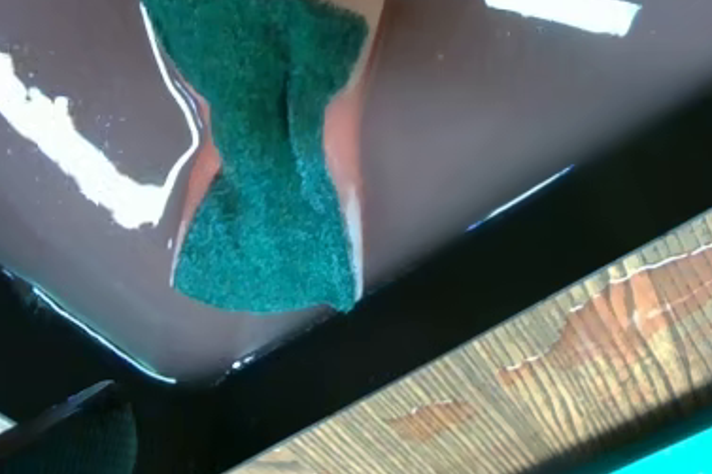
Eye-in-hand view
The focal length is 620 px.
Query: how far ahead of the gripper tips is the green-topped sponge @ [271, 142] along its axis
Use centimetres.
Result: about 5.5 cm
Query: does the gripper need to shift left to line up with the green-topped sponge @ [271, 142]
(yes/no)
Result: yes
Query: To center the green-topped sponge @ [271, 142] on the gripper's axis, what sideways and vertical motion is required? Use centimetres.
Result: 3.5 cm left, 2.4 cm up
